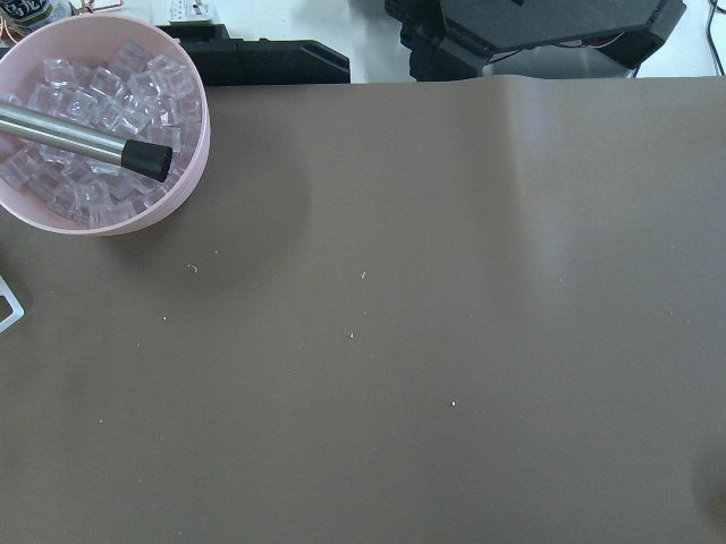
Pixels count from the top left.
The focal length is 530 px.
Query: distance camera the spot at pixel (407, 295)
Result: 51.0 cm
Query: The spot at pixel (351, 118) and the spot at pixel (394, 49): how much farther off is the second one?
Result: 12.1 cm
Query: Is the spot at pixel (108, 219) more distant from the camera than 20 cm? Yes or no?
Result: yes
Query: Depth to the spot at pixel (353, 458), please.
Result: 48.3 cm
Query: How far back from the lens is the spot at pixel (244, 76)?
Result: 54.2 cm
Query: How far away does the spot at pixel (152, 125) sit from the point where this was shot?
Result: 47.5 cm
